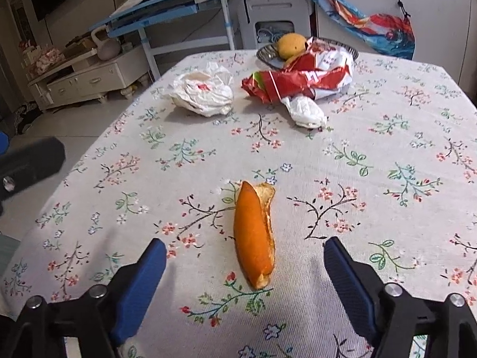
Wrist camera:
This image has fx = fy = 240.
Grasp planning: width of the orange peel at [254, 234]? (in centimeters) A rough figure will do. 2 cm
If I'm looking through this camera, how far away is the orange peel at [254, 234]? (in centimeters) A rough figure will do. 13 cm
